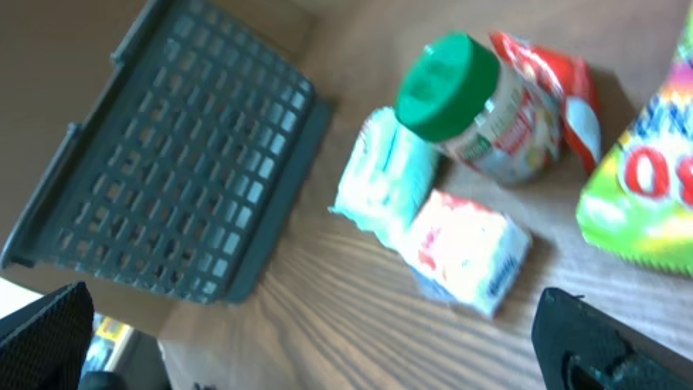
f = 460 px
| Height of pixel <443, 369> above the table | 0.0 centimeters |
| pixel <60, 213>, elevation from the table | 24.4 centimeters |
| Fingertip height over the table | 16.4 centimeters |
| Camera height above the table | 21.0 centimeters |
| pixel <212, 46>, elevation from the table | 18.8 centimeters |
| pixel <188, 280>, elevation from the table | 8.2 centimeters |
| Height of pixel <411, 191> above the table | 1.8 centimeters |
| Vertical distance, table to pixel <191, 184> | 13.2 centimeters |
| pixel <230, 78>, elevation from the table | 15.0 centimeters |
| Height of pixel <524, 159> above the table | 1.9 centimeters |
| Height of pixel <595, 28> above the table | 0.0 centimeters |
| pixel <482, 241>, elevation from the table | 2.6 centimeters |
